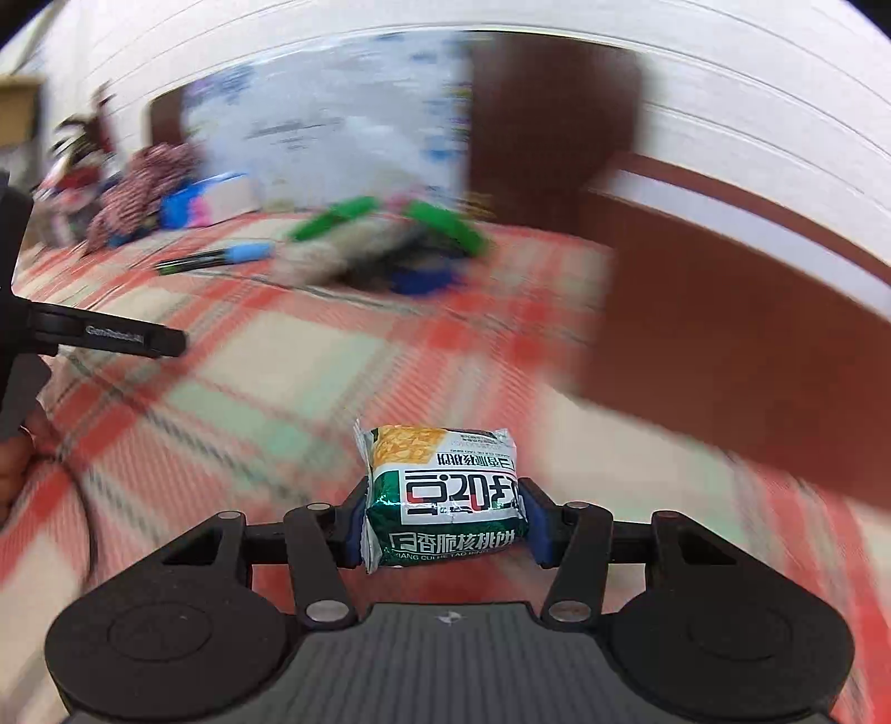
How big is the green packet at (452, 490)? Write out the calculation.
Actual size ≈ 4.6 cm
Edges: (367, 496), (517, 487)
Apparent size = sqrt((517 - 367)^2 + (496 - 487)^2) = 150 px
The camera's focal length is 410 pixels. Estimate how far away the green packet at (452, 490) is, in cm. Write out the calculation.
Depth = focal length * actual size / apparent size = 410 * 4.6 / 150 = 12.6 cm
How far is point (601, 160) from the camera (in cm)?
38.0
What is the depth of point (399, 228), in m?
0.306
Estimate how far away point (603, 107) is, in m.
0.344
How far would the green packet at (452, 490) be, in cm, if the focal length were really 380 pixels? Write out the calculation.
Depth = focal length * actual size / apparent size = 380 * 4.6 / 150 = 11.7 cm
